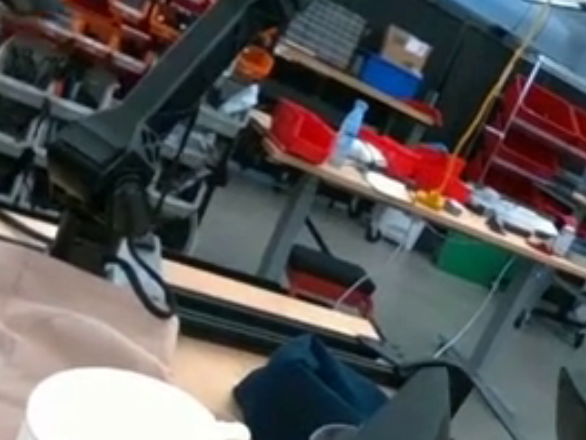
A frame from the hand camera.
[request] Depth estimate for the point at (180, 227), please.
A. 1.25m
B. 0.66m
C. 4.51m
D. 2.37m
[reply] D.
[request] What's the camera depth reading for the point at (145, 27)?
A. 2.31m
B. 0.71m
C. 1.28m
D. 4.16m
[reply] A.
[request] I want the one farther from the camera, the point at (63, 103) or the point at (109, 352).
A. the point at (109, 352)
B. the point at (63, 103)
[reply] B.
[request] What's the range from the camera to the point at (96, 385)?
A. 1.66m
B. 0.16m
C. 0.35m
D. 0.77m
[reply] C.
[request] Out of the point at (112, 398) and the point at (529, 72), which is closer in?
A. the point at (112, 398)
B. the point at (529, 72)
[reply] A.
[request] Distance of the point at (145, 27) relative to the point at (109, 352)?
A. 3.20m
B. 1.09m
C. 1.87m
[reply] C.
